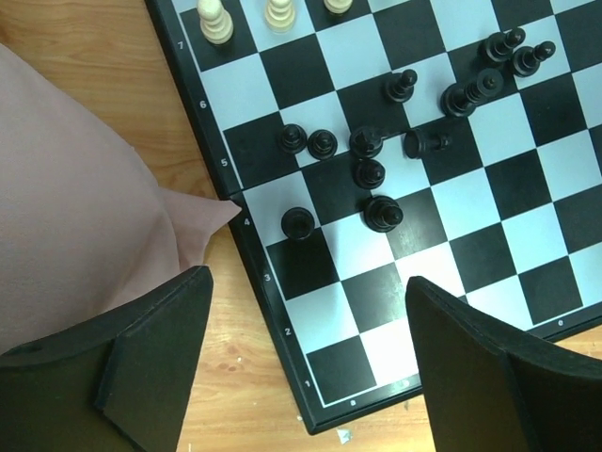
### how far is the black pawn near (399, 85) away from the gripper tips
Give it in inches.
4.5 in

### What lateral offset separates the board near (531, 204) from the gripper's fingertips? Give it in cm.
right by 12.4 cm

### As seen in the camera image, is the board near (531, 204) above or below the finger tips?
above

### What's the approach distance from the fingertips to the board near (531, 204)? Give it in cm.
7.5 cm

